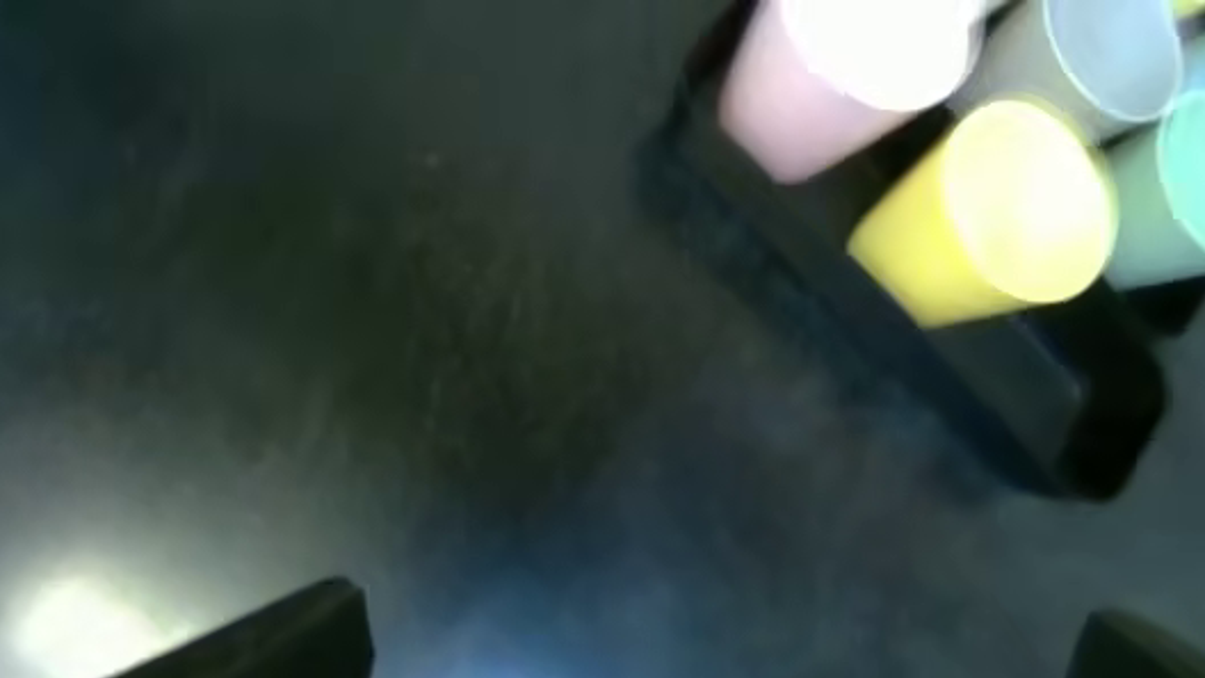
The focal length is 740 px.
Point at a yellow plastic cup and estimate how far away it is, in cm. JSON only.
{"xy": [984, 240], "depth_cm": 27.6}
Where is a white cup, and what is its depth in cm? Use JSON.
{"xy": [1117, 46], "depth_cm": 31.6}
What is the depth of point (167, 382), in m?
0.240
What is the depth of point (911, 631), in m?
0.322
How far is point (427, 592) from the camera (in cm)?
25.7
